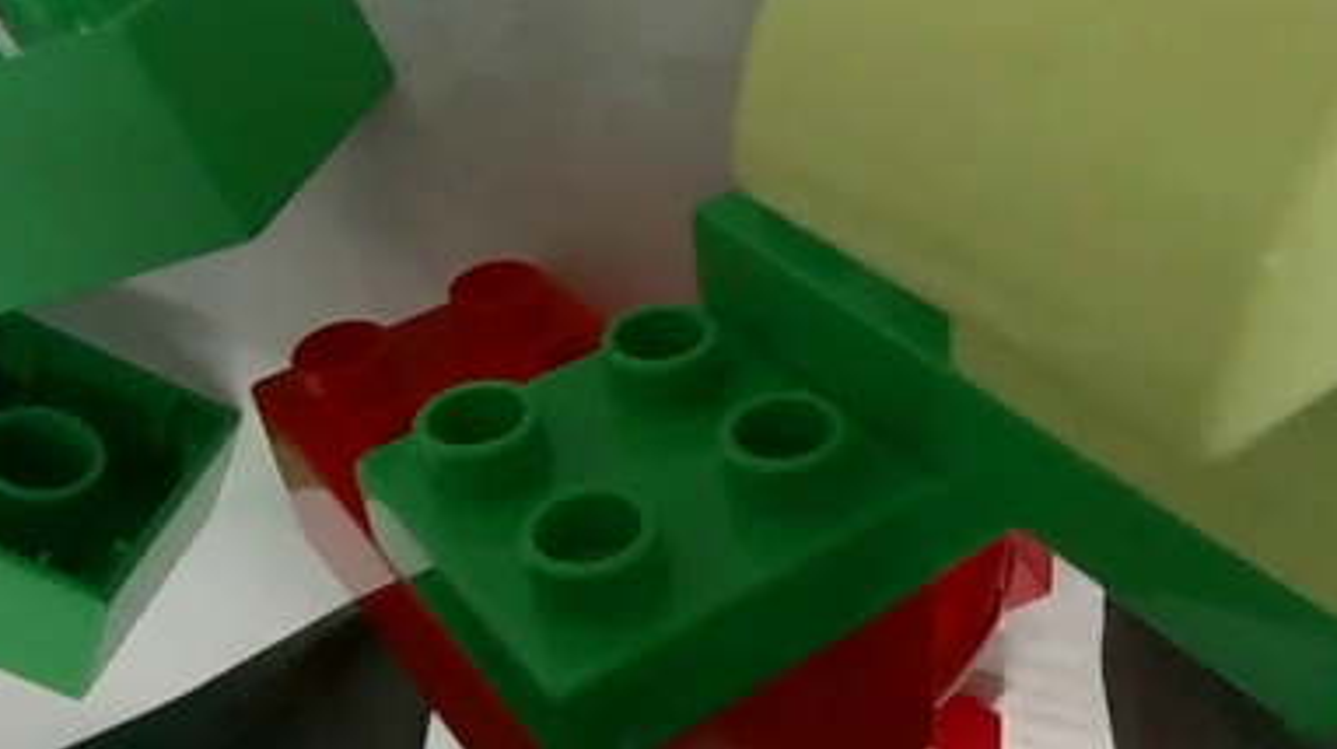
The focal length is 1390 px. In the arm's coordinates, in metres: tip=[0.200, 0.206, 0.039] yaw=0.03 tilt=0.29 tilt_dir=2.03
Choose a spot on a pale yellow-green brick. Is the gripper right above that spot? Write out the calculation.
Pale yellow-green brick: pixel (1293, 155)
Going straight down, the gripper lands at: (787, 512)
Error right in the image ≈ 0.032 m
Error up in the image ≈ 0.078 m
Image right, in the arm's axes = (cos(yaw), sin(yaw)) = (cos(0.03), sin(0.03)) = (1.000, 0.030)
Image up, in the arm's axes = (-sin(yaw), cos(yaw)) = (-0.030, 1.000)
Move = error right × image right + error up × image up = 0.032 × (1.000, 0.030) + 0.078 × (-0.030, 1.000) = (0.030, 0.079) m
New position = tip + move = (0.200, 0.206) + (0.030, 0.079) = (0.230, 0.285) m
Distance to move = √(0.030² + 0.079²) = 0.085 m
Lined up (within 0.02 m)? 0.085 ≥ 0.02, so no
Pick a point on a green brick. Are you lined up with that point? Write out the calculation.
Green brick: pixel (19, 488)
Going straight down, the gripper lands at: (787, 512)
Error right in the image ≈ -0.078 m
Error up in the image ≈ 0.013 m
Image right, in the arm's axes = (cos(yaw), sin(yaw)) = (cos(0.03), sin(0.03)) = (1.000, 0.030)
Image up, in the arm's axes = (-sin(yaw), cos(yaw)) = (-0.030, 1.000)
Move = error right × image right + error up × image up = -0.078 × (1.000, 0.030) + 0.013 × (-0.030, 1.000) = (-0.078, 0.011) m
New position = tip + move = (0.200, 0.206) + (-0.078, 0.011) = (0.122, 0.217) m
Distance to move = √((-0.078)² + 0.011²) = 0.079 m
Lined up (within 0.02 m)? 0.079 ≥ 0.02, so no
